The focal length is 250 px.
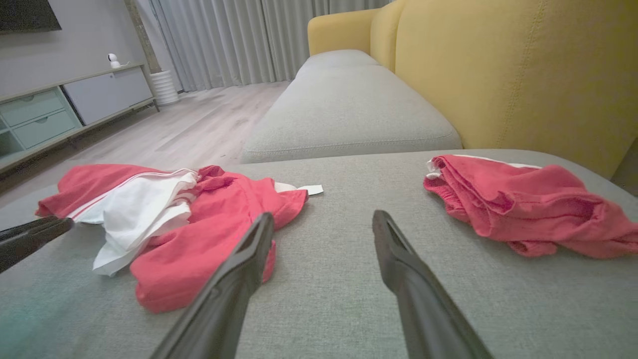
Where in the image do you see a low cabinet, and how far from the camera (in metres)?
(75, 105), 1.785 metres

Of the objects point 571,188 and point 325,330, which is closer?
point 325,330

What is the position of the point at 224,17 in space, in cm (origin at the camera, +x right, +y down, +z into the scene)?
(-122.3, -234.1, 309.0)

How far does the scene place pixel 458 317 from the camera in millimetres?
60

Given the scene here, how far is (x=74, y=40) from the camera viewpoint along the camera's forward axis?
2076 mm

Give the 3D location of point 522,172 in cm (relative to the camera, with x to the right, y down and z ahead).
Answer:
(23.7, -3.1, 27.9)

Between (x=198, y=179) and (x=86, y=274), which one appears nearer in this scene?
(x=86, y=274)

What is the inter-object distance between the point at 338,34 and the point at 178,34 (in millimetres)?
2355

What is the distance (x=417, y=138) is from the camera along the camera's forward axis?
1.811 ft

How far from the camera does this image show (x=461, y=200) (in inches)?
9.12

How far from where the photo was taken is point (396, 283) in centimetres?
8.0

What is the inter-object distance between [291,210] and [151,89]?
3.17 metres

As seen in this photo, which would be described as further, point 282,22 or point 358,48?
point 282,22

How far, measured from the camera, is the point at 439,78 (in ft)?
2.39

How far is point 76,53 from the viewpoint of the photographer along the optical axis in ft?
6.92

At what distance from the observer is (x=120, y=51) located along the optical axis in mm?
2565

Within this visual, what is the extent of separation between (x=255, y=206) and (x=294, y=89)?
35.59 inches

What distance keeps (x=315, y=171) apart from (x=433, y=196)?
17.0 cm
